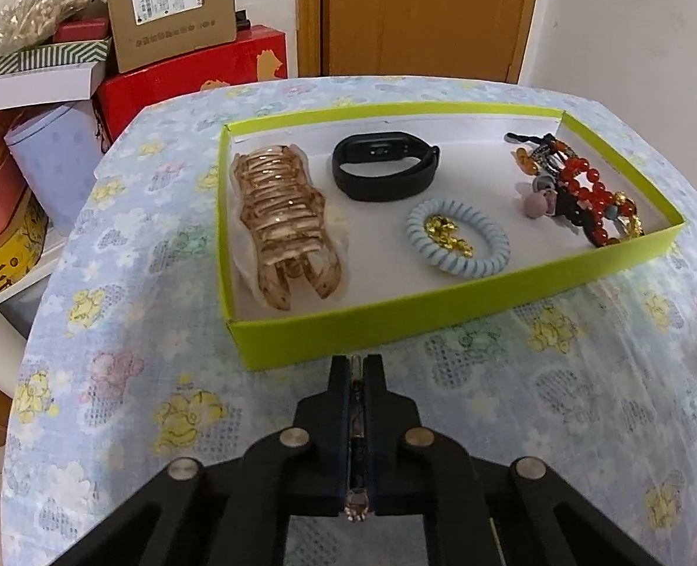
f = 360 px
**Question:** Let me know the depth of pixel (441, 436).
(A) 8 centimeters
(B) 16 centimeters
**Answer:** (A) 8 centimeters

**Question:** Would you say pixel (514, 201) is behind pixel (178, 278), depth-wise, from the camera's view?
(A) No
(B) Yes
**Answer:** (B) Yes

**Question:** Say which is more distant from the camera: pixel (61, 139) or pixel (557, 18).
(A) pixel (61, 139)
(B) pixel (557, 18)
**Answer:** (B) pixel (557, 18)

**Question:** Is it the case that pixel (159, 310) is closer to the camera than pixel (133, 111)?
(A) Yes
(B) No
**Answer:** (A) Yes

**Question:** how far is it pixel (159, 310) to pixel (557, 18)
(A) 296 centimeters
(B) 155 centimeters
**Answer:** (B) 155 centimeters

